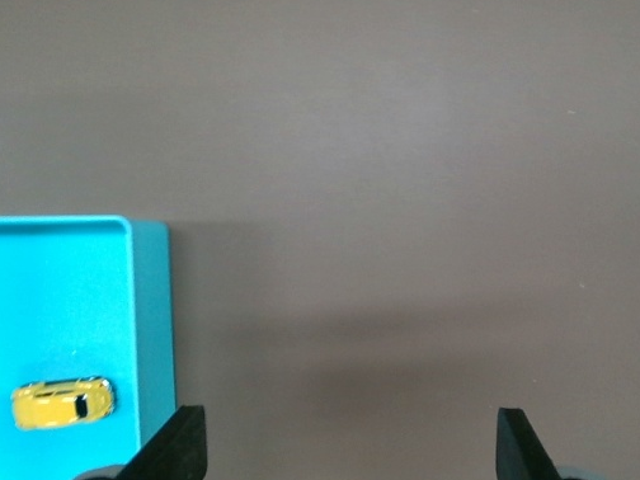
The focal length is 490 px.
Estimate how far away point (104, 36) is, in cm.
53.0
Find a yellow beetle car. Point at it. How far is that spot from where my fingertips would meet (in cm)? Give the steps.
Where the fingertips would meet: pixel (354, 416), depth ≈ 16.4 cm
Yellow beetle car: pixel (60, 403), depth ≈ 52.5 cm
Ahead = object depth - fingertip depth = 52.5 - 16.4 = 36.1 cm
Right of the fingertips ≈ -33.9 cm
Down from the fingertips ≈ 12.4 cm
Total distance = √(ahead² + right² + down²) = √(36.1² + (-33.9)² + 12.4²) = 51.1 cm
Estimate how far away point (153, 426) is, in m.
0.487
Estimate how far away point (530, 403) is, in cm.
56.3
